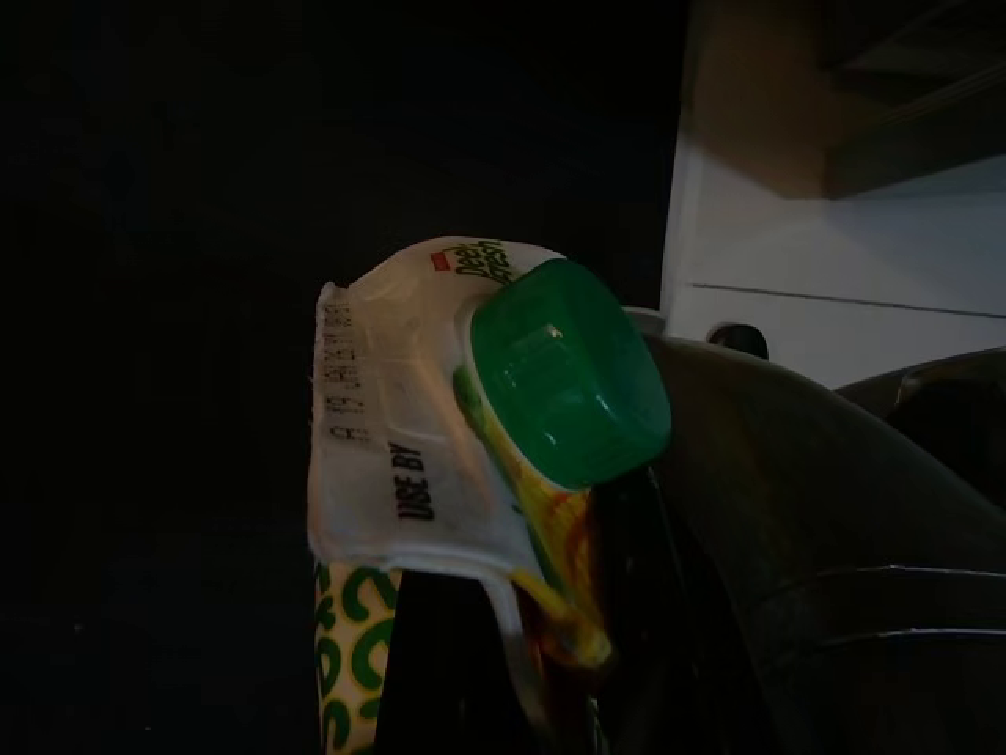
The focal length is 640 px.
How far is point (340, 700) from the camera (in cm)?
8.0
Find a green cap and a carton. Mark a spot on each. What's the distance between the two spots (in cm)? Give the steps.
Green cap: pixel (563, 375), depth ≈ 6.7 cm
Carton: pixel (417, 474), depth ≈ 6.5 cm
Offset in the image plane ≈ 1.8 cm
Depth offset = 6.7 − 6.5 = 0.2 cm
Straight-line distance = √(offset in the image plane² + depth offset²) = √(1.8² + 0.2²) = 1.8 cm
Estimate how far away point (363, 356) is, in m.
0.08
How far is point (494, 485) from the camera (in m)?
0.07
